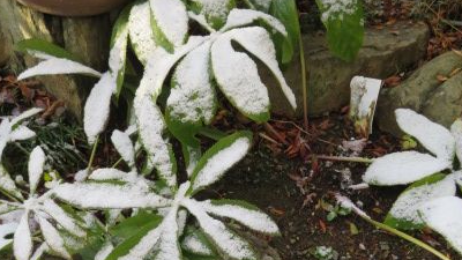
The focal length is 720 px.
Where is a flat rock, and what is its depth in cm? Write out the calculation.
Position in the image: (340, 73)
Edges: (272, 98), (429, 32)
Size in pixels = sqrt((429 - 272)^2 + (98 - 32)^2) = 170 px
True size: about 30.7 cm
Distance = focal length * true size / size in pixels = 720 * 30.7 / 170 = 130.0 cm
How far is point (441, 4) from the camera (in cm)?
141.2
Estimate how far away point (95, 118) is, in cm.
116.1
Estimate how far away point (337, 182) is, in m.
1.209
